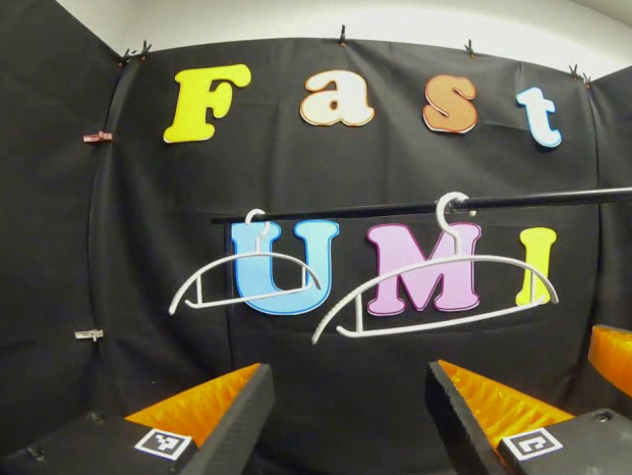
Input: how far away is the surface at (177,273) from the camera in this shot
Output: 0.96 metres
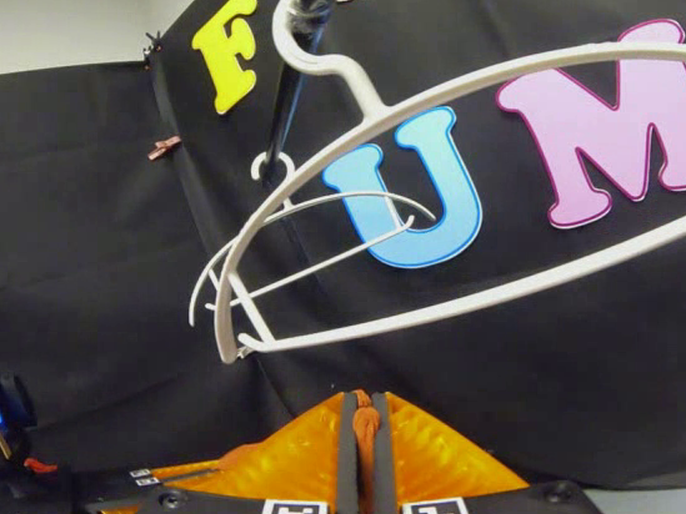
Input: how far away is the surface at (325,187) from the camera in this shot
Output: 0.90 metres
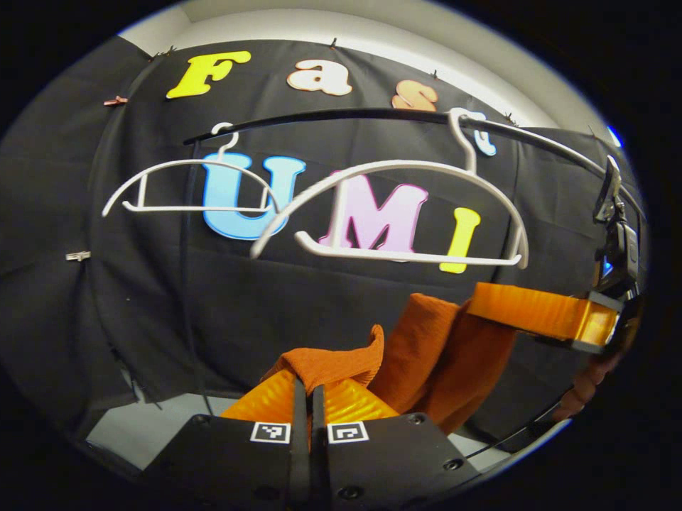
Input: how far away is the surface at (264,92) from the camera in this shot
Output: 0.57 metres
